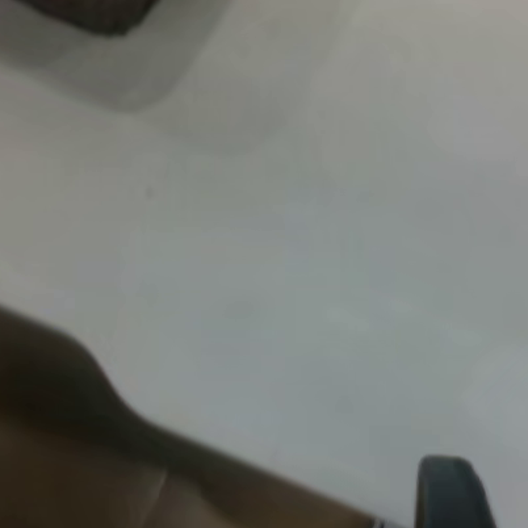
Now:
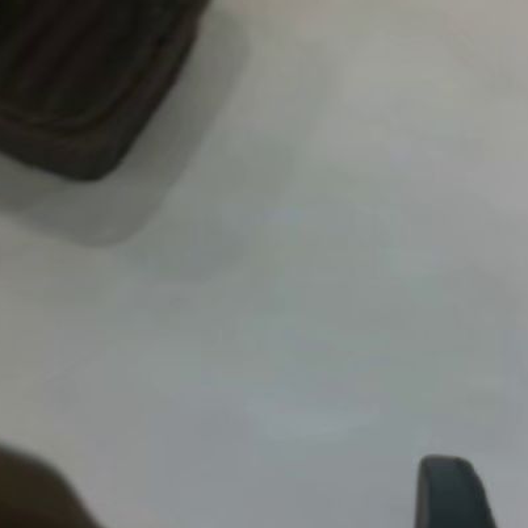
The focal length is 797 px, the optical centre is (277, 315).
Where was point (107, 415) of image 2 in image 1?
[132, 292]
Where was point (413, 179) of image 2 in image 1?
[467, 44]
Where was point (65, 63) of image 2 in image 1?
out of view
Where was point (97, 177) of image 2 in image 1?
[123, 32]
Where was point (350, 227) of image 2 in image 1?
[394, 98]
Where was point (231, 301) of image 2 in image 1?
[264, 176]
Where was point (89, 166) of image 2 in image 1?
[114, 20]
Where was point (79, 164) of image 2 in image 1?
[103, 18]
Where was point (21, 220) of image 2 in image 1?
[41, 77]
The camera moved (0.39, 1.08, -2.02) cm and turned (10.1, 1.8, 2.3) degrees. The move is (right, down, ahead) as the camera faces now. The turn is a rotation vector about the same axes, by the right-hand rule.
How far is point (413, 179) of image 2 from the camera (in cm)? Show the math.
Match in image 1: (467, 44)
Lens distortion: small
Corrected for the turn = (467, 44) rotated by (-10.1, -1.8, -2.3) degrees = (425, 188)
Shift in x = 425 - 413 = 12 px
Pixels from centre = 425 - 277 = 148 px
Depth = (focal length · move right - pixels from centre · move ahead) / shift = (797 · 0.39 - 148 · (-2.02)) / 12 = (310.83 - (-298.96)) / 12 = 609.79 / 12 = 50.8 cm
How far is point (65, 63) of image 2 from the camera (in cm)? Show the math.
Match in image 1: out of view, so can't triangulate
Depth by eye ≈ 50.7 cm
